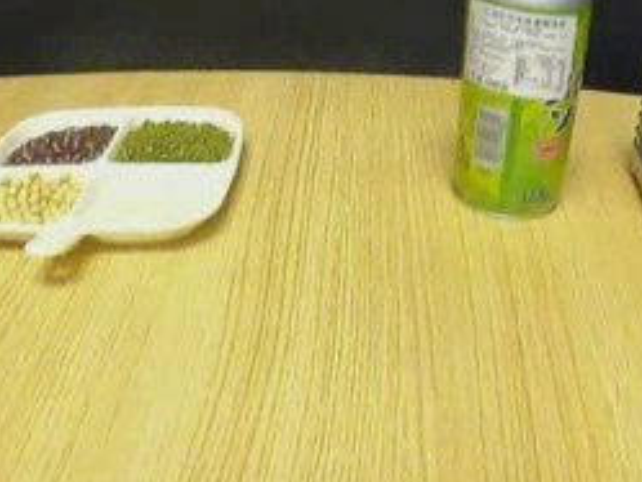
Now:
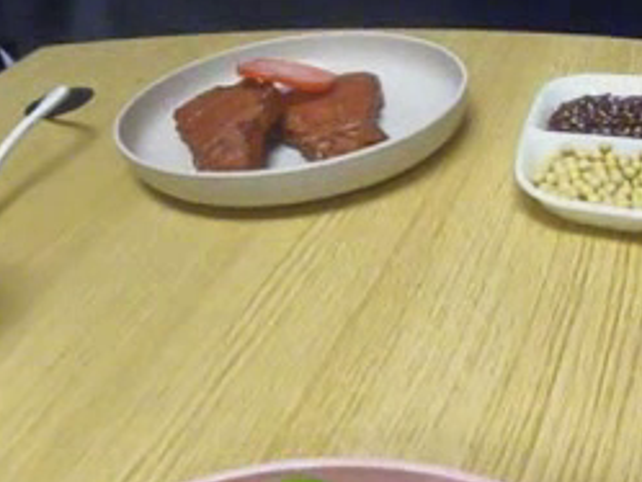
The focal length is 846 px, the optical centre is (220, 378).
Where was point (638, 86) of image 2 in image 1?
[97, 117]
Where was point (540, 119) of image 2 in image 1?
out of view
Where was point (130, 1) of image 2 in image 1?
out of view
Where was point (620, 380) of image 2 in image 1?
out of view
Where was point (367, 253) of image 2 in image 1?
out of view
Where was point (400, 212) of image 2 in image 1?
out of view
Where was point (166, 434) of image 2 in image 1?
out of view
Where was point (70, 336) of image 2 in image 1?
out of view
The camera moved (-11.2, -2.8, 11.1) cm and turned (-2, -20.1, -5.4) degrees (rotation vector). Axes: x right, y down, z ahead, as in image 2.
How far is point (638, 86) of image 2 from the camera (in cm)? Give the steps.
Same point in image 1: (97, 117)
Lens distortion: too large to triangulate
Depth: about 41.0 cm
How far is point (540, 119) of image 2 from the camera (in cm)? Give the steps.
Same point in image 1: out of view, so can't triangulate
Depth: about 39.7 cm
